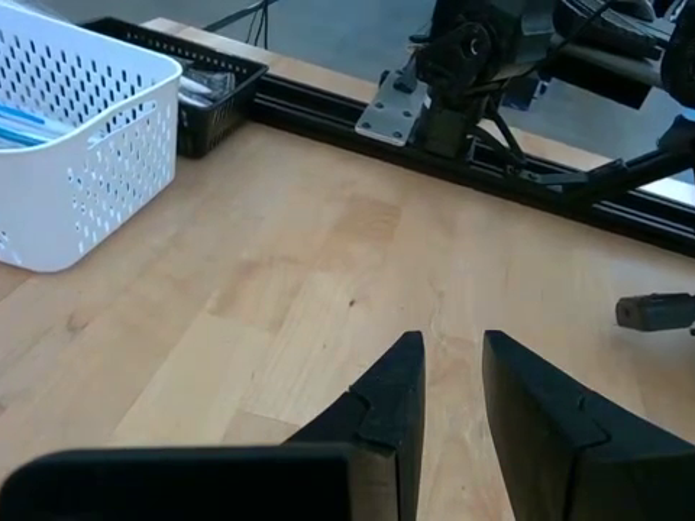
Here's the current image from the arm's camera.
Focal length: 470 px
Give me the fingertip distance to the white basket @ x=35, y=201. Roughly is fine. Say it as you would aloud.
twenty-three centimetres
